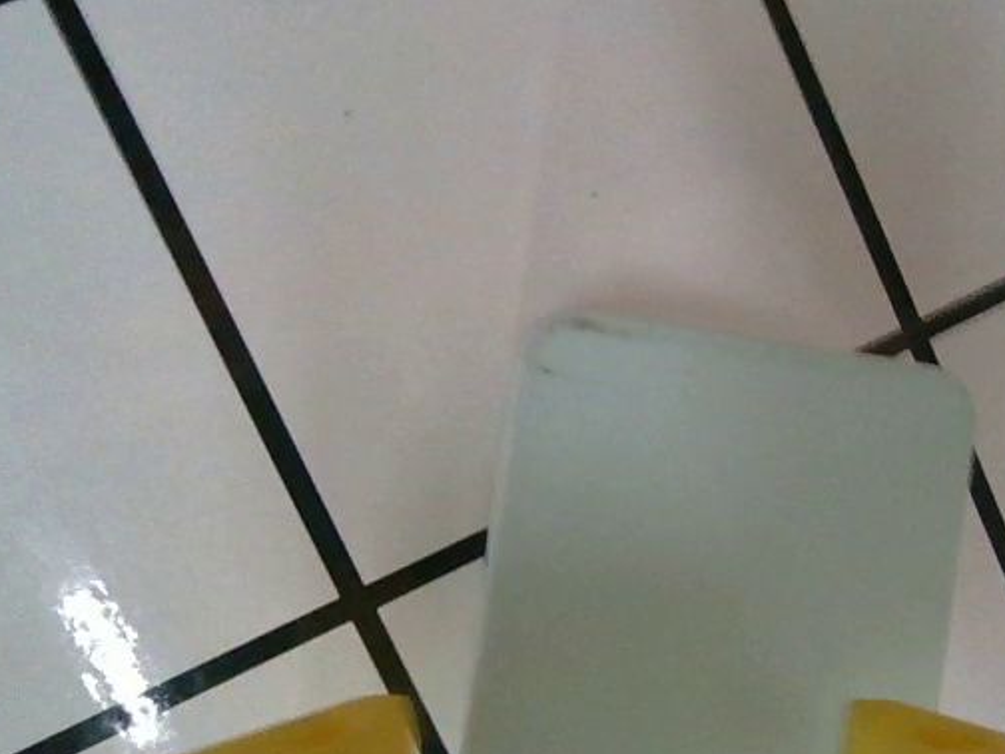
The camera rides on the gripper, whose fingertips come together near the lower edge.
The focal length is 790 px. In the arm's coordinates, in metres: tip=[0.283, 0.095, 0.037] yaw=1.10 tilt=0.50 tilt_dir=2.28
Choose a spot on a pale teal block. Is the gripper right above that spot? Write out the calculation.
Pale teal block: at (716, 623)
Going straight down, the gripper lands at: (610, 712)
Error right in the picture ~ 0.015 m
Error up in the picture ~ 0.010 m
Picture right, in the arm's axes = (cos(yaw), sin(yaw)) = (cos(1.10), sin(1.10)) = (0.454, 0.891)
Picture up, in the arm's axes = (-sin(yaw), cos(yaw)) = (-0.891, 0.454)
Move = error right * picture right + error up * picture up = 0.015 * (0.454, 0.891) + 0.010 * (-0.891, 0.454) = (-0.002, 0.018) m
Target = tip + move = (0.283, 0.095) + (-0.002, 0.018) = (0.281, 0.113) m
Length of the move = sqrt((-0.002)**2 + 0.018**2) = 0.018 m
Lined up (within 0.02 m)? 0.018 < 0.02, so yes
